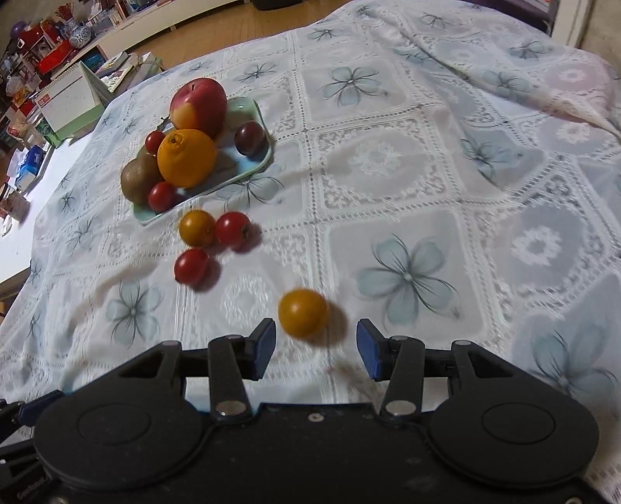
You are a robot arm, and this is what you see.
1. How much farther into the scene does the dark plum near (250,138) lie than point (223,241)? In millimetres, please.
39 millimeters
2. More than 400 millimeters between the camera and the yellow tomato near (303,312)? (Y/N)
N
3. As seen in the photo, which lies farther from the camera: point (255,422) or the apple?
The apple
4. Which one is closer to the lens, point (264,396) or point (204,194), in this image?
Point (264,396)
